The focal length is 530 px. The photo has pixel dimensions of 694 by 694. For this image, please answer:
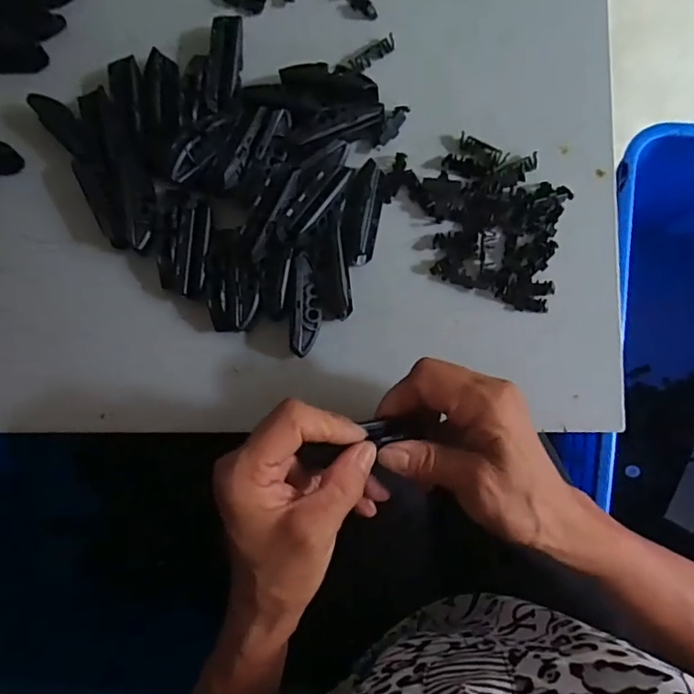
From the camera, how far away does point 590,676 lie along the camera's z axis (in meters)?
0.224

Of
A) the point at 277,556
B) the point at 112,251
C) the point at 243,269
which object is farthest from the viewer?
the point at 112,251

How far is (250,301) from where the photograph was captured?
37.3 centimetres

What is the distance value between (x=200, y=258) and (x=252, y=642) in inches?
9.73

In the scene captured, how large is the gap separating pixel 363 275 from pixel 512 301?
104 millimetres

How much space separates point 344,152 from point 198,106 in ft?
0.366

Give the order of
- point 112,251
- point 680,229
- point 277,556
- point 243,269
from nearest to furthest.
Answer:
1. point 277,556
2. point 243,269
3. point 112,251
4. point 680,229

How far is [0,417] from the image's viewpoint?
404 mm

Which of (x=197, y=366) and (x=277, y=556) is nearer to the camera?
(x=277, y=556)

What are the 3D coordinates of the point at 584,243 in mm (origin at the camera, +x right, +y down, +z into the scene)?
(160, -69, 356)

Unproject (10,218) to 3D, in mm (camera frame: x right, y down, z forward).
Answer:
(-261, -99, 435)

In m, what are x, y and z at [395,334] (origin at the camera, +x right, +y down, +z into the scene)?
(0.034, -0.008, 0.374)

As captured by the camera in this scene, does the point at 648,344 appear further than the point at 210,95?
Yes

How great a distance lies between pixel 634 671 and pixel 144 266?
39.1 cm

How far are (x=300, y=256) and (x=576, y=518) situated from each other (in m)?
0.236

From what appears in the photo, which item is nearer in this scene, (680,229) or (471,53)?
(471,53)

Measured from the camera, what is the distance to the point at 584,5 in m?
0.373

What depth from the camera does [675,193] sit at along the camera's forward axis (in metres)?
0.811

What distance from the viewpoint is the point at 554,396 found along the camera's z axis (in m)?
0.351

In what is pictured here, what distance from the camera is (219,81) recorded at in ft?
1.319

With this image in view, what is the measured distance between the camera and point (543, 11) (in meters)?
0.378

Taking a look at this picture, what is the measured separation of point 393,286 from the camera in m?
0.377

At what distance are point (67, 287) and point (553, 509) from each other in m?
0.375
